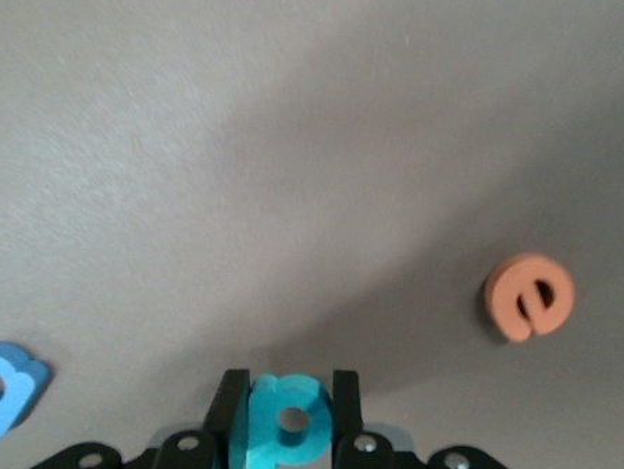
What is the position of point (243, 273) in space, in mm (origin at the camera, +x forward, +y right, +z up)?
(173, -22, -12)

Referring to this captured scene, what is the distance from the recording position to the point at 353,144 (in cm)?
16.4

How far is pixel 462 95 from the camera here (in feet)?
0.527

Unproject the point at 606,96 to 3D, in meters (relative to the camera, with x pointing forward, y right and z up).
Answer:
(0.159, 0.090, 0.042)

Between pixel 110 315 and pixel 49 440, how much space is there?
50 millimetres

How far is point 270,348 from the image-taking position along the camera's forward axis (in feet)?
0.583

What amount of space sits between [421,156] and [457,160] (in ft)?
0.037

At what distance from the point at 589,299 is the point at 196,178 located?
0.132 m

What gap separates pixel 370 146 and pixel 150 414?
11.4 cm

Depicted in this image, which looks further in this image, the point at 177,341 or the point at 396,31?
the point at 177,341

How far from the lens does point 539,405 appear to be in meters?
0.180

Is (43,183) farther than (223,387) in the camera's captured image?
Yes

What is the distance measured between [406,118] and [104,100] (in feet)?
0.303

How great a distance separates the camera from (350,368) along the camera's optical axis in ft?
0.585

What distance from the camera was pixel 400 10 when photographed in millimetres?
156

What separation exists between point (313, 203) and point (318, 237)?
0.42 inches

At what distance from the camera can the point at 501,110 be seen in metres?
0.161

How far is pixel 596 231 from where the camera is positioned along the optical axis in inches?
6.60

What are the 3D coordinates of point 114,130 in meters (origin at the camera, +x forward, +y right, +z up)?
(0.165, -0.061, 0.032)

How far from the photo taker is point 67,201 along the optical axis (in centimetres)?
17.0
